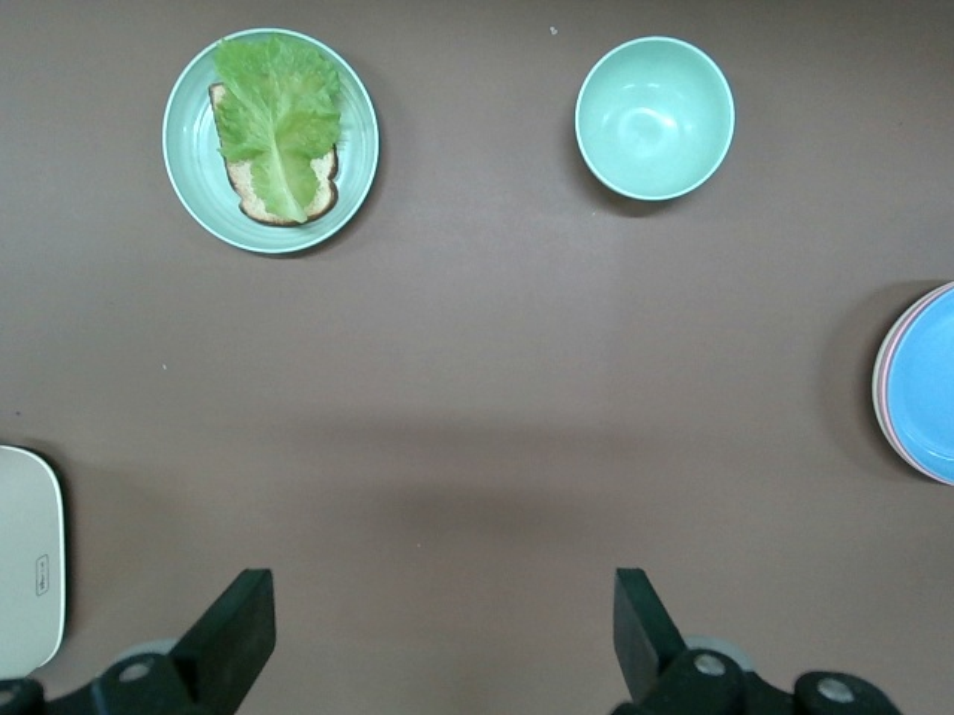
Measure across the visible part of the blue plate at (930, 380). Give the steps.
Physical span ≈ 14.3 cm
Edges: (919, 315), (919, 468)
Span in the image = 468 − 315 = 153 px
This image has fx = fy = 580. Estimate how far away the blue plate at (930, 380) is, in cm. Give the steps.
Depth = focal length × physical span ÷ span in the image = 580 × 14.3 ÷ 153 = 54.2 cm
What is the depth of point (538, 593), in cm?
58.0
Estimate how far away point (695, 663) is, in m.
0.105
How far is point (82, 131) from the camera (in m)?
0.551
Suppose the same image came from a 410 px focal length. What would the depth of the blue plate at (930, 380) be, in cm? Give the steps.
Depth = focal length × physical span ÷ span in the image = 410 × 14.3 ÷ 153 = 38.3 cm
